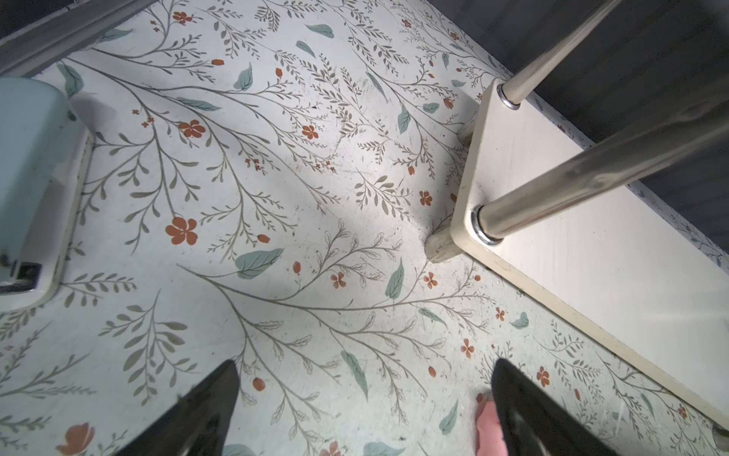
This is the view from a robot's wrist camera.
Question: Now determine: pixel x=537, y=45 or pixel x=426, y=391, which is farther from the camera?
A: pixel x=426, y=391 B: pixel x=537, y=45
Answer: B

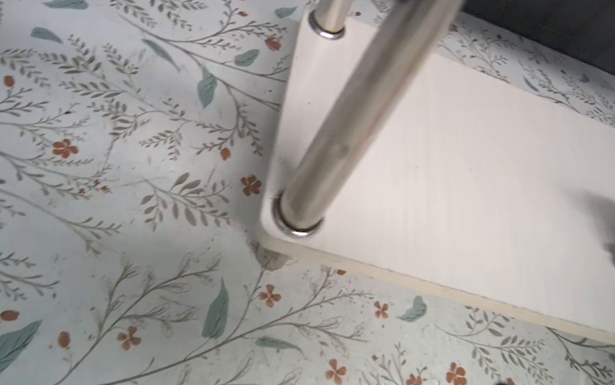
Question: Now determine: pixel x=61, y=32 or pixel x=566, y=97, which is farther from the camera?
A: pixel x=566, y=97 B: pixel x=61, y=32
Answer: A

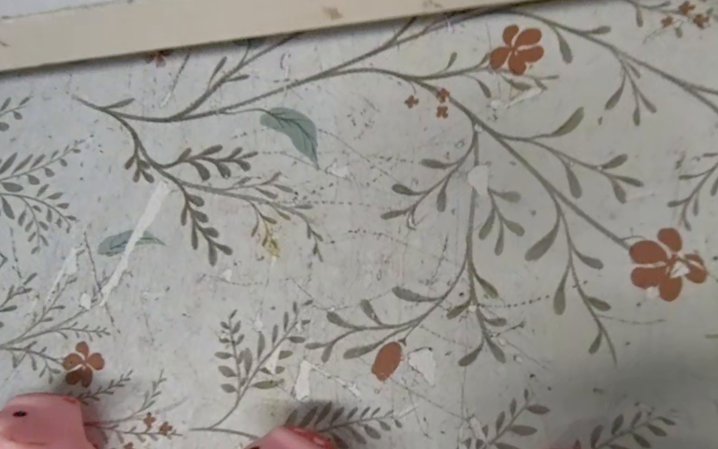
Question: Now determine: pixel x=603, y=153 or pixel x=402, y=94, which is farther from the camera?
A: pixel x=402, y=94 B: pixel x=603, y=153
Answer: A

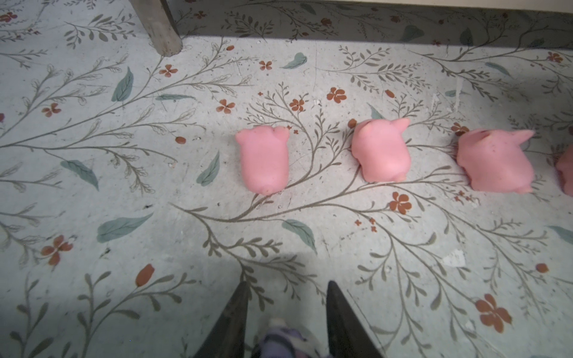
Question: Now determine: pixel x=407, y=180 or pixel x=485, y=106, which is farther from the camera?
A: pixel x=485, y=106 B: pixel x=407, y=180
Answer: A

